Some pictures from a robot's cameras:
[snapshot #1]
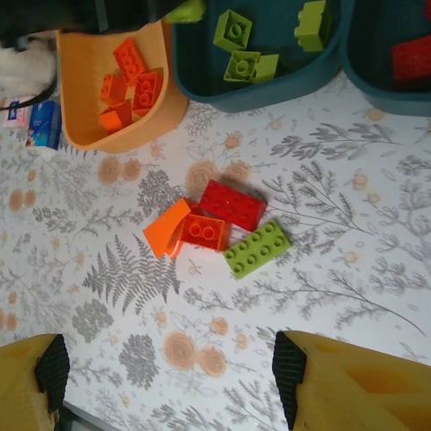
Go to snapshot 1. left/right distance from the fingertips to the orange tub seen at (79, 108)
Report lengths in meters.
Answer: 0.115 meters to the left.
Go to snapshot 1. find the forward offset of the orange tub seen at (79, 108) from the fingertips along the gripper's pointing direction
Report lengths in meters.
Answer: The orange tub seen at (79, 108): 0.417 meters.
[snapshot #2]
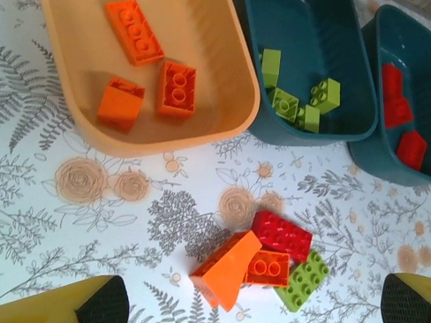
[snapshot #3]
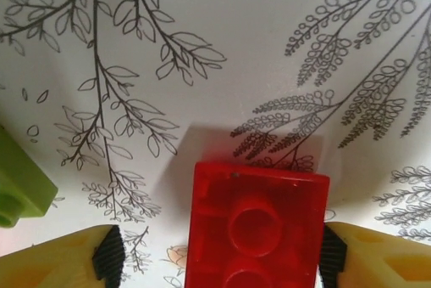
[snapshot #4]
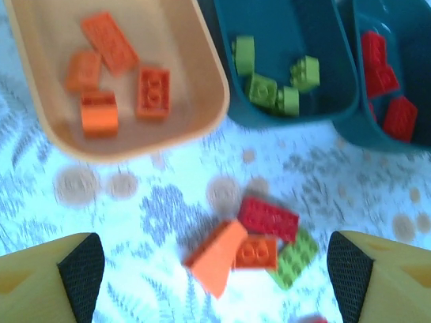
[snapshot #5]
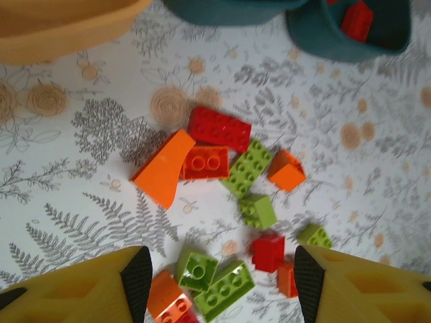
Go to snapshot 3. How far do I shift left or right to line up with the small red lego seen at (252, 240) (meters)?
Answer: About 0.007 meters to the right.
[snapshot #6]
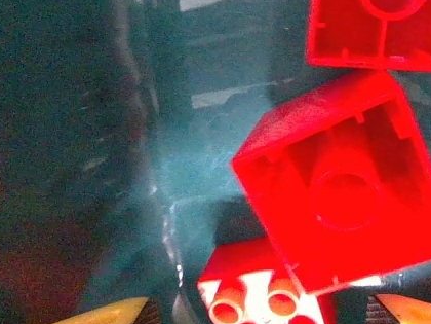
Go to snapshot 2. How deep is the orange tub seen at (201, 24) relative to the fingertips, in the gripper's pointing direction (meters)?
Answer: 0.320 meters or so.
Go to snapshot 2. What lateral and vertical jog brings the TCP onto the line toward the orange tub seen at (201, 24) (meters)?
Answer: Slide 0.051 meters to the left and 0.047 meters up.
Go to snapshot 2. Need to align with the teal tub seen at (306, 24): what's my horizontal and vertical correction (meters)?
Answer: Slide 0.078 meters to the right and 0.040 meters up.
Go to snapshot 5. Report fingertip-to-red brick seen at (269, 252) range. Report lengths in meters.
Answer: Approximately 0.194 meters.
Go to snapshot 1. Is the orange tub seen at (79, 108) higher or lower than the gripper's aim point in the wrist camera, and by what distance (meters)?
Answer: Around 0.003 meters up, I think.
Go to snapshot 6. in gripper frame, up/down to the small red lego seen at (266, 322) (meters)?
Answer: It's 0.016 meters down.
